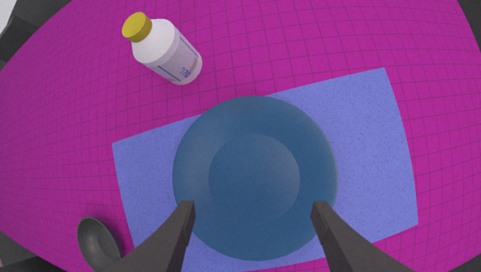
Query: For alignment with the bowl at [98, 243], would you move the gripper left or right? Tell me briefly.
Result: Left for the bowl at [98, 243].
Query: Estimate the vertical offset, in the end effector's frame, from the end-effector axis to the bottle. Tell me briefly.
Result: 9.3 centimeters up relative to the gripper axis.
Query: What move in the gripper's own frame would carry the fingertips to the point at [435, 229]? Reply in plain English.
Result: 27.3 centimeters to the right, 12.0 centimeters down and 5.4 centimeters forward from the fingertips.
